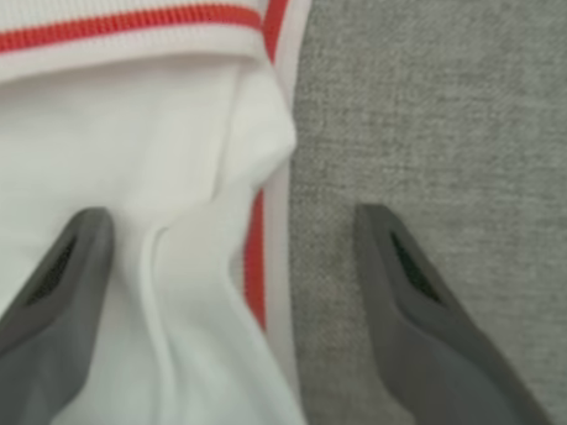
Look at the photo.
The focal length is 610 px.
The depth at the pinched ridge @ (159,314) is 10 cm.
Pixel (405,141) lies at roughly 11 cm from the camera.
The distance between the camera and pixel (47,174) comes out to 11 cm.
From where the picture was taken, pixel (447,230) is about 10 cm away.
